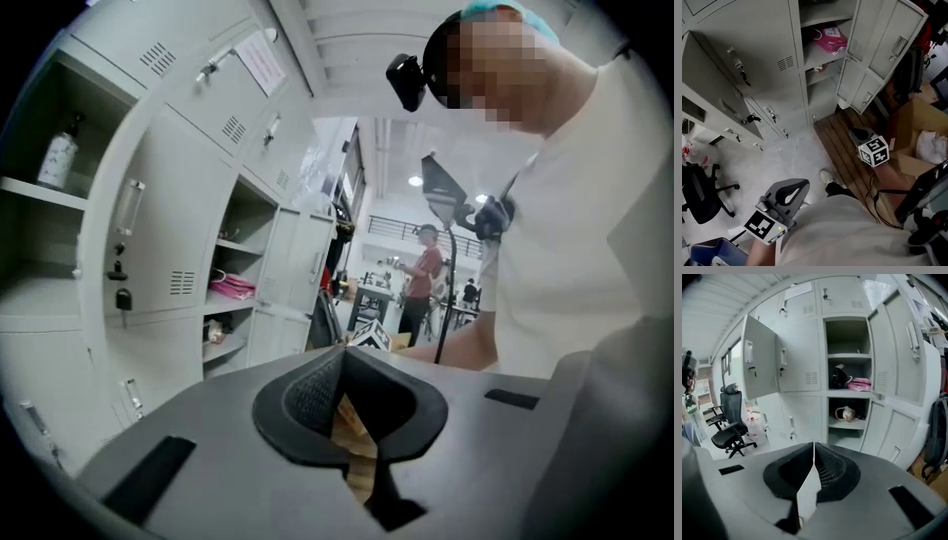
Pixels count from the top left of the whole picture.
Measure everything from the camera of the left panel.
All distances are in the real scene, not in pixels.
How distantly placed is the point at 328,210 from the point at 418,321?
1.479 meters

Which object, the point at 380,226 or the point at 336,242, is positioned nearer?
the point at 336,242

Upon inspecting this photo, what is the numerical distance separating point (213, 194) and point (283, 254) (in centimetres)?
35.5

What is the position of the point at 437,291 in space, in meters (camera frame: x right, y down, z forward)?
(1.057, 0.225, 1.521)

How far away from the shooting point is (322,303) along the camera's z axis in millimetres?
1092

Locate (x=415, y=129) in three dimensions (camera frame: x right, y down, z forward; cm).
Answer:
(202.0, -367.7, 311.8)

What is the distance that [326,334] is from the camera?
3.522 feet

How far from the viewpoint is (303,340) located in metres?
0.705

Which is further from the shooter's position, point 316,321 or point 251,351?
point 316,321

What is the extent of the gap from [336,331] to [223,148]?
119.2 cm

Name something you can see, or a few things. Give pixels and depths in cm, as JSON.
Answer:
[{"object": "person", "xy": [421, 274], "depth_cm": 160.6}]

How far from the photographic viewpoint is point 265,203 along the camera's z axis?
0.715m

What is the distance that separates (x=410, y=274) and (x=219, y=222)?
175.0 cm

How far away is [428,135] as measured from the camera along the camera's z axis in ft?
10.337

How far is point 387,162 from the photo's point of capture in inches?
185.44

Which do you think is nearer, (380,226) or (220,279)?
(220,279)

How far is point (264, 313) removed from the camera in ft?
2.220

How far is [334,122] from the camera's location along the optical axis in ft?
5.461
